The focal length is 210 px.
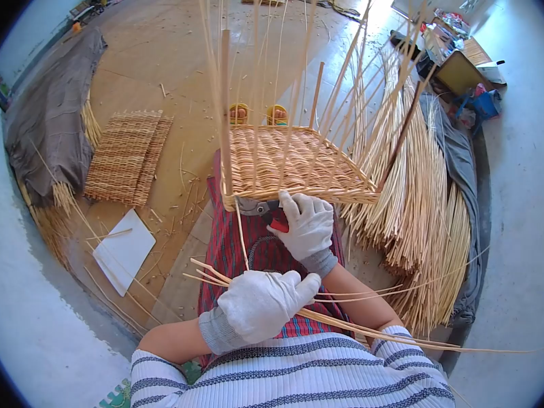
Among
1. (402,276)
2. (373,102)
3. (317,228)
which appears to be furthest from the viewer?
(373,102)

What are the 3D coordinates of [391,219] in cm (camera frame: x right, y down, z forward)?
(54.5, 7.1, 84.4)

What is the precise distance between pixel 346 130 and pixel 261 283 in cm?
106.5

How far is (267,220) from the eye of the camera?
0.419 meters

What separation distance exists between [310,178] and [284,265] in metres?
0.234

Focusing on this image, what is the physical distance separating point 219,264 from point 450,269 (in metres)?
1.224

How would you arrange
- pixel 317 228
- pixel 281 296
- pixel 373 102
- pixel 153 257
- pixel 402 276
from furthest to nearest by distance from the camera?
pixel 373 102, pixel 402 276, pixel 153 257, pixel 317 228, pixel 281 296

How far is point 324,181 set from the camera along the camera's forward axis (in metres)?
0.528

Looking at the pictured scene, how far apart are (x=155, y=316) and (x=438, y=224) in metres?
1.497

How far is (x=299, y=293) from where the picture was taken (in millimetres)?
233

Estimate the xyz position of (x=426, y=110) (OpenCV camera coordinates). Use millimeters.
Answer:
(1196, -738, 1188)

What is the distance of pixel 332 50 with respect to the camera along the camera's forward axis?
122.3 cm

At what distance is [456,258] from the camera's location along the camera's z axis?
82.7cm

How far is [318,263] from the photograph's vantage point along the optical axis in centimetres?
38.2

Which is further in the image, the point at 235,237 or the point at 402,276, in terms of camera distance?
the point at 402,276

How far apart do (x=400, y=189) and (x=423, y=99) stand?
1.054 m

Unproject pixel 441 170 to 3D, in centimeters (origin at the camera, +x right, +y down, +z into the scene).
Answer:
(107.6, -21.8, 100.4)

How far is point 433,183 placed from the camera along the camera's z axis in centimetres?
94.6

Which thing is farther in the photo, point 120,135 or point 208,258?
point 120,135

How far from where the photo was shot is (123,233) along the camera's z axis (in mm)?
792

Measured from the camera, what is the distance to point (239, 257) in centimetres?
46.7

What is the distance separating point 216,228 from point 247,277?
11.07 inches
